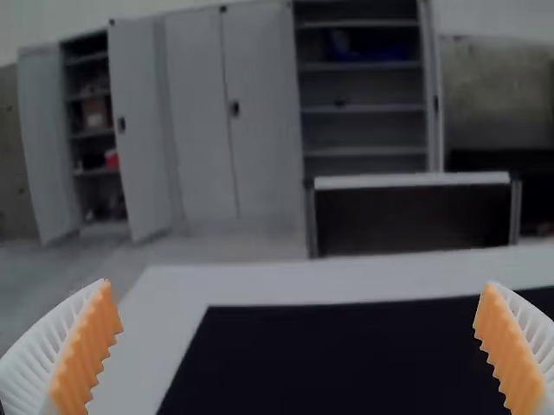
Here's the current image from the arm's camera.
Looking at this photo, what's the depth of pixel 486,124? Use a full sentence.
The z-distance from the camera to pixel 486,124 is 3.71 m.
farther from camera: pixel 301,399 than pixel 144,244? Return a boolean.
False
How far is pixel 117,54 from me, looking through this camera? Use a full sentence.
The depth of pixel 117,54 is 2.87 m.
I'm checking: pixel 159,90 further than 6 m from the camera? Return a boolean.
False
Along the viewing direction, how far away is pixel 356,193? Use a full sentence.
Pixel 356,193 lies at roughly 1.63 m from the camera.
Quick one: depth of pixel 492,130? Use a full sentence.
Along the camera's viewing axis, pixel 492,130 is 3.71 m out.
